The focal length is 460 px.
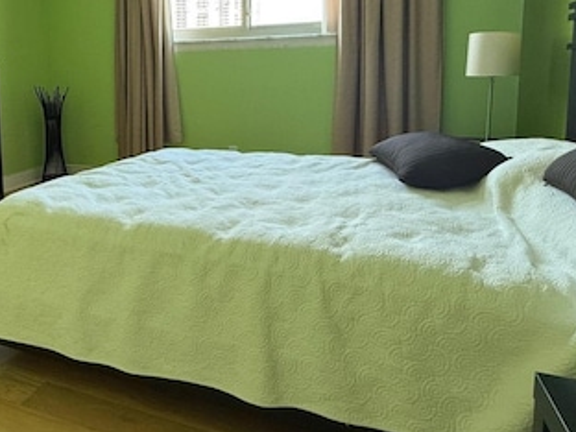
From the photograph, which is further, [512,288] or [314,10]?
[314,10]

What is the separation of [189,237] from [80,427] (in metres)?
0.59

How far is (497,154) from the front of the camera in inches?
72.7

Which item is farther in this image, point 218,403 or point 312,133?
point 312,133

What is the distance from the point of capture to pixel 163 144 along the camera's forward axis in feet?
11.9

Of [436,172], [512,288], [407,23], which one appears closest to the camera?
[512,288]

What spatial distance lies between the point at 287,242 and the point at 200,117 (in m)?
2.66

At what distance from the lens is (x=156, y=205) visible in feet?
4.59

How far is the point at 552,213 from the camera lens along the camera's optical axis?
4.28 ft

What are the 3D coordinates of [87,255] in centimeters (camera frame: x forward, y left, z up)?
(123, 56, -11)

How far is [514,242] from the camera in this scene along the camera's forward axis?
125 centimetres

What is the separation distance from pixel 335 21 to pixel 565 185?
2334 mm

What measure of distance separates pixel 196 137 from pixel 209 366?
2693 millimetres

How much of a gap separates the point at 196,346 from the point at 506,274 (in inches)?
27.3

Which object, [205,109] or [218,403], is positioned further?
[205,109]

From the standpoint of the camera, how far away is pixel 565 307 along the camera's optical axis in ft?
3.44

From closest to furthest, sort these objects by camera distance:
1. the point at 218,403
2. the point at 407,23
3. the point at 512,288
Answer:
1. the point at 512,288
2. the point at 218,403
3. the point at 407,23

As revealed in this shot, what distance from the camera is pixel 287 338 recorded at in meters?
1.16

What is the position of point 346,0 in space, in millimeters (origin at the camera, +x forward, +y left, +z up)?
(3148, -379, 1475)

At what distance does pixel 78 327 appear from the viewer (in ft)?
4.14

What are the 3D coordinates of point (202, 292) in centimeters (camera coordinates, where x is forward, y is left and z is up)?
(119, 22, -18)

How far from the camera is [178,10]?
11.3 feet

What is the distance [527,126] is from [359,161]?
1.45 meters
